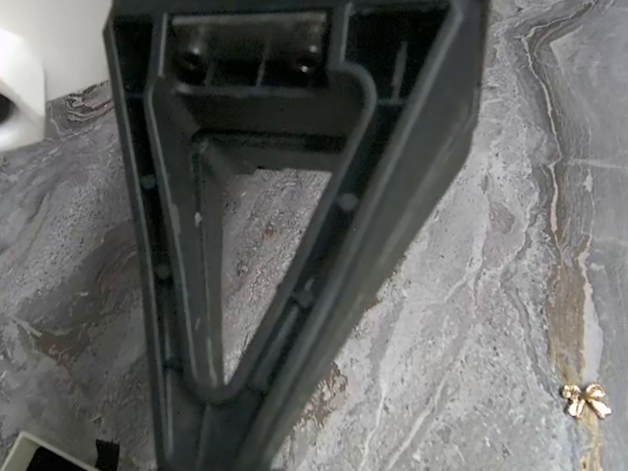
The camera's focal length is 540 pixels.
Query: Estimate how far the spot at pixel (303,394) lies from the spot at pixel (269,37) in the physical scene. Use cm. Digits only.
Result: 6.3
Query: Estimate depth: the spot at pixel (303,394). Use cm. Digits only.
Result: 9.6
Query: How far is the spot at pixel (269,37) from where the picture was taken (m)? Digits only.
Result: 0.105
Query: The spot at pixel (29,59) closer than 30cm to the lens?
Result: yes
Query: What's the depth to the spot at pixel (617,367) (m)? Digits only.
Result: 0.244
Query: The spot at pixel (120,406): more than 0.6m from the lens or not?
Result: no
